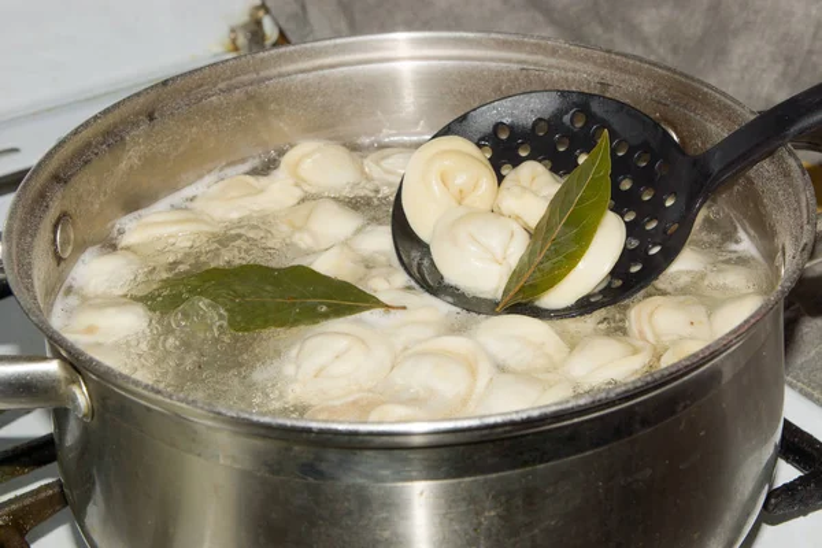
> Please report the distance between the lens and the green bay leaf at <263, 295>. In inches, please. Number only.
18
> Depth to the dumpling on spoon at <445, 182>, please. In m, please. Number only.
0.50
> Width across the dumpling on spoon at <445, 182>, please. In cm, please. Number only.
3
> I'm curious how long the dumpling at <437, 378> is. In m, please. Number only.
0.04
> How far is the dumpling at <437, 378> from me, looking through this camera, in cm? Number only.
43
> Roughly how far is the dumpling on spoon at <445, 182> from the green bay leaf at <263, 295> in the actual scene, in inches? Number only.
3
